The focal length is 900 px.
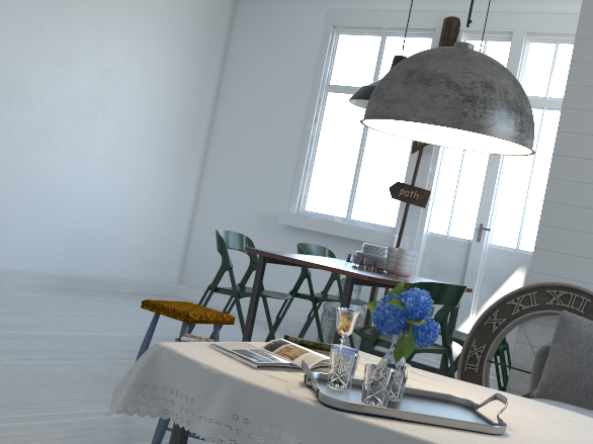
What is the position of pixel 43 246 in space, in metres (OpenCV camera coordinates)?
(-2.56, 0.24, 9.07)

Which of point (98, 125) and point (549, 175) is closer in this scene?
point (549, 175)

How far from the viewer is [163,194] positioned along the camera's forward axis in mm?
10242

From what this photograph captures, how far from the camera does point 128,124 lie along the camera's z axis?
381 inches

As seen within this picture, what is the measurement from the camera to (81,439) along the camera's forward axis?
4.22 m

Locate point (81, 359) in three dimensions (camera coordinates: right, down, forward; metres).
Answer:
(-1.43, 0.92, 5.99)

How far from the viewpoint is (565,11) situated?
8.12 meters

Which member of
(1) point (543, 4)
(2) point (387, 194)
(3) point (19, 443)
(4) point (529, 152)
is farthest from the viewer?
(2) point (387, 194)

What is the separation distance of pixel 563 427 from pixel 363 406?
2.73 ft

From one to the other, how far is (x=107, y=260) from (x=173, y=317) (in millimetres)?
4783

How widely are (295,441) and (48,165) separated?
6.93 m

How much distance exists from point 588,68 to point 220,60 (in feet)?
19.2

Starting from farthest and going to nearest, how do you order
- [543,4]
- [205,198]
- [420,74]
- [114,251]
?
[205,198] > [114,251] > [543,4] > [420,74]

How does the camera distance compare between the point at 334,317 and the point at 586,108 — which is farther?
the point at 334,317

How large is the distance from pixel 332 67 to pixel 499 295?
315 cm

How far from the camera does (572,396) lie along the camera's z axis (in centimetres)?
464

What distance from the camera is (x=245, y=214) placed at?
400 inches

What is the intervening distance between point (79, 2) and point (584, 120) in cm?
546

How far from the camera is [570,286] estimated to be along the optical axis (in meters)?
5.37

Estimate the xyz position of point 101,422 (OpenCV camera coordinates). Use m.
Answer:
(-0.99, 1.02, 4.58)

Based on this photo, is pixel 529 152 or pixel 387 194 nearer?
pixel 529 152

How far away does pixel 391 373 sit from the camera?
2.62 m

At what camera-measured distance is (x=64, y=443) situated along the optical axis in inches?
162
